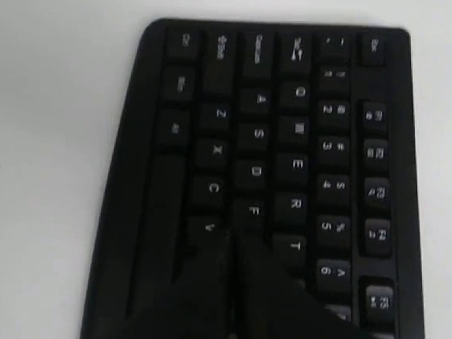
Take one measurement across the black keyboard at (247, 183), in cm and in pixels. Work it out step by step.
True span ~ 14.2 cm
Opposite edges: (110, 170), (417, 200)
Span in the image = sqrt((417 - 110)**2 + (200 - 170)**2) = 308 px
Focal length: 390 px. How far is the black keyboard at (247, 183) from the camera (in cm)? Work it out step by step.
Distance from the camera = focal length * true span / span in the image = 390 * 14.2 / 308 = 18.0 cm
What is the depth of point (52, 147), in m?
0.203
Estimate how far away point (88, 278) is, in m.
0.183
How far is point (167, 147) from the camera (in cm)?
18.6
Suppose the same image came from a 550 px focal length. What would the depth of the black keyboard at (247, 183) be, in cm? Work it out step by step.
Distance from the camera = focal length * true span / span in the image = 550 * 14.2 / 308 = 25.4 cm
